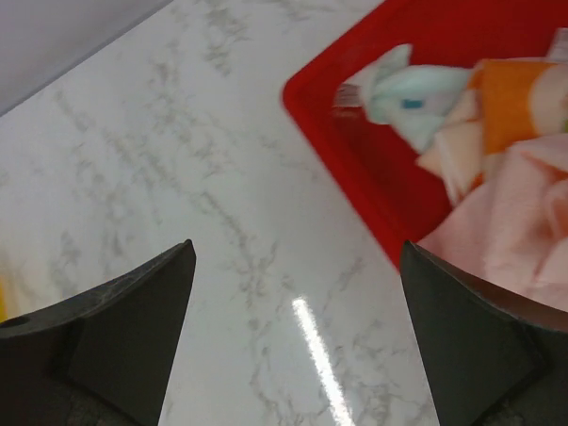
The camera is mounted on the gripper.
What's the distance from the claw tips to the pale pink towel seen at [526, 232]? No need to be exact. 7 inches
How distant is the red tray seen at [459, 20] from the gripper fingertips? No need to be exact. 13 inches
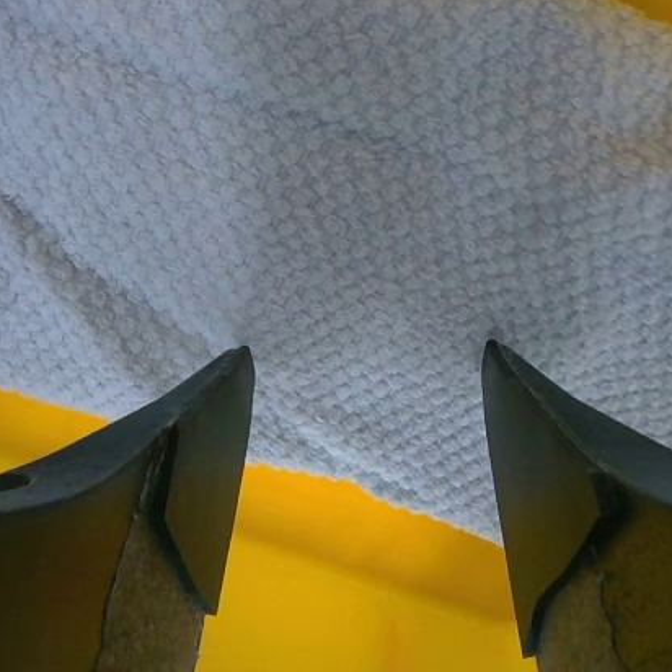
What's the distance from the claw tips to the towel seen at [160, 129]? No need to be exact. 3 inches
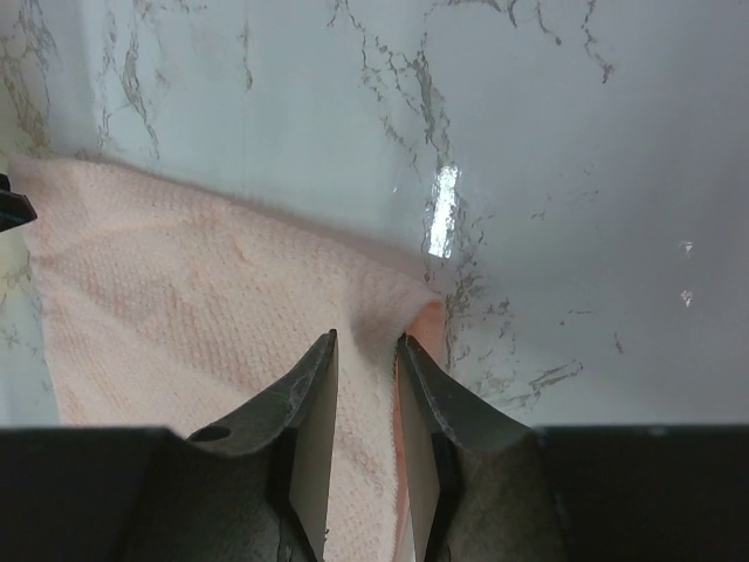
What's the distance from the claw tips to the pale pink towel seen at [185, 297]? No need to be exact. 4 inches
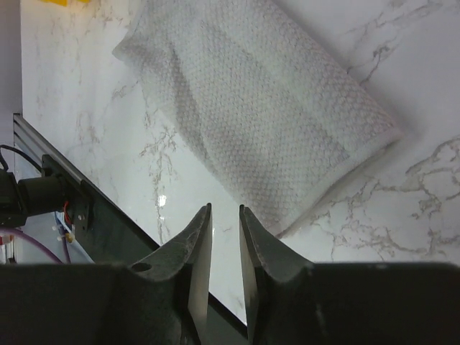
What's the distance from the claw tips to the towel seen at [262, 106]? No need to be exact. 4 inches
